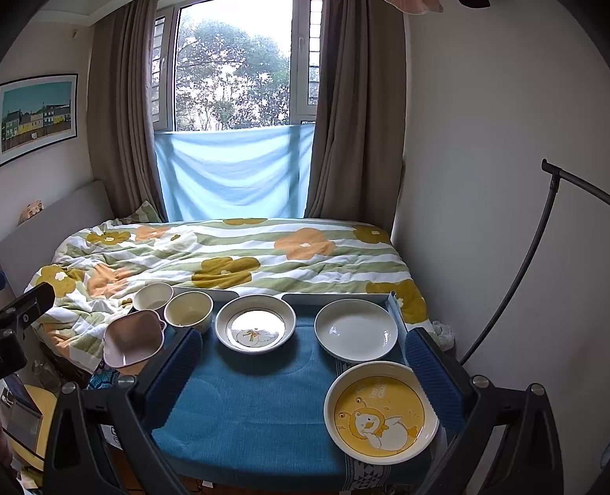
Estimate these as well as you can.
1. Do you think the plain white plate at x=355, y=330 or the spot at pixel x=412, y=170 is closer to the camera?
the plain white plate at x=355, y=330
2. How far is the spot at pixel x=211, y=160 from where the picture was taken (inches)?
60.0 in
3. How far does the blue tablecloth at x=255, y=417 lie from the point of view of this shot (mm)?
322 mm
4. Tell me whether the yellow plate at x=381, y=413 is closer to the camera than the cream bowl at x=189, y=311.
yep
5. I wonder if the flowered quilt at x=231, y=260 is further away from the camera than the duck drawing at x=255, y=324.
yep
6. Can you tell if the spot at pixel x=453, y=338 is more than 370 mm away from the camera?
yep
